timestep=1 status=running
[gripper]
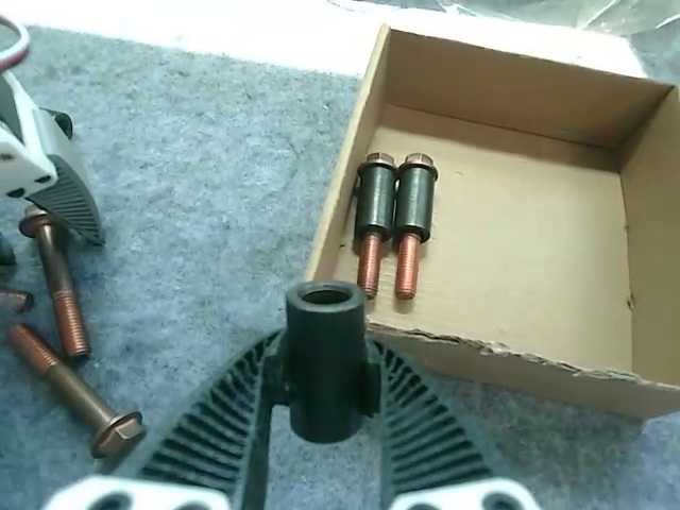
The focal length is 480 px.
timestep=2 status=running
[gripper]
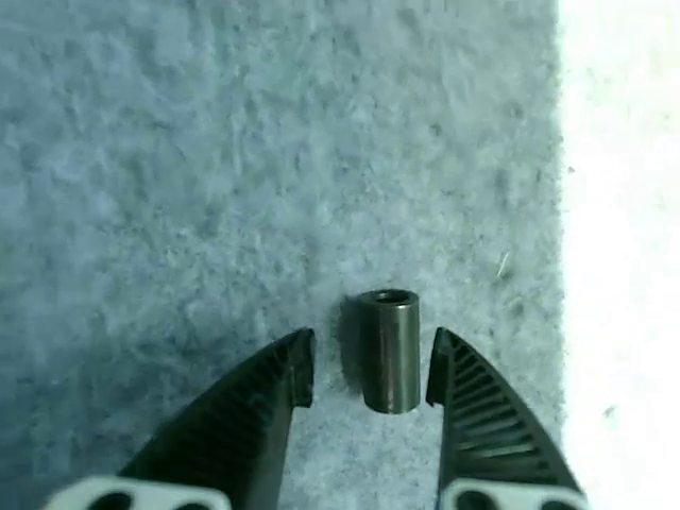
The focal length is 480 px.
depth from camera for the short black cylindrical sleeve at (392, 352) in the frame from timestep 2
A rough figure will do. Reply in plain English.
The depth is 143 mm.
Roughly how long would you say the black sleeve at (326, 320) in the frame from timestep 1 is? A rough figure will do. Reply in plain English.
Roughly 38 mm.
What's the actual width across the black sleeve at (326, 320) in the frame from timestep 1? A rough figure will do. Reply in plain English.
About 22 mm.
